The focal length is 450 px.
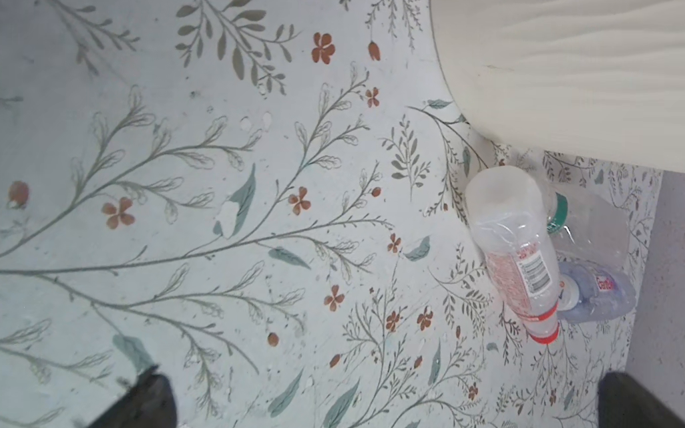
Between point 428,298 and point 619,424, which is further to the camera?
point 428,298

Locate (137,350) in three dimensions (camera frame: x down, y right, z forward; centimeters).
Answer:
(5.1, -8.5, 21.1)

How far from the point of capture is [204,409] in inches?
9.33

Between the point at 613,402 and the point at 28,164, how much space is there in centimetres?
19.3

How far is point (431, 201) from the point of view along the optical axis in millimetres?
323

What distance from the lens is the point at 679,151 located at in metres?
0.225

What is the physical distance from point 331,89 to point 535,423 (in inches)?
16.70

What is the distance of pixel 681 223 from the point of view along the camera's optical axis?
2.432 feet

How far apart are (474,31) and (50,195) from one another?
0.232 meters

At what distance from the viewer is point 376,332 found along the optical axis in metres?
0.306

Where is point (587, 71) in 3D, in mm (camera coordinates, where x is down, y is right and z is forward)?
(-73, 134, 224)

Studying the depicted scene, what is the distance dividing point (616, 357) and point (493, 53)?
0.586 m

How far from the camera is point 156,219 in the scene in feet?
0.672

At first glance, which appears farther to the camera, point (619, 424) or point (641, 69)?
point (641, 69)

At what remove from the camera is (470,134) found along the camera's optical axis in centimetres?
34.1

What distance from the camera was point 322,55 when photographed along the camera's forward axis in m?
0.242

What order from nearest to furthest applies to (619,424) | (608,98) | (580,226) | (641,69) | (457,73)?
(619,424), (641,69), (608,98), (457,73), (580,226)

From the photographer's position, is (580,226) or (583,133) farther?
(580,226)

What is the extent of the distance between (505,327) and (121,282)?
335 millimetres

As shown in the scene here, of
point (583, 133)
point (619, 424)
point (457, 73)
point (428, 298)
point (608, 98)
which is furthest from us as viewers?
point (428, 298)

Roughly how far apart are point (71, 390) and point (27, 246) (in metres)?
0.057

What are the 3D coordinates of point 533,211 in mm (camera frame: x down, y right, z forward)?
(-2, 130, 295)

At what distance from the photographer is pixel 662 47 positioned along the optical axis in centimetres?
18.9
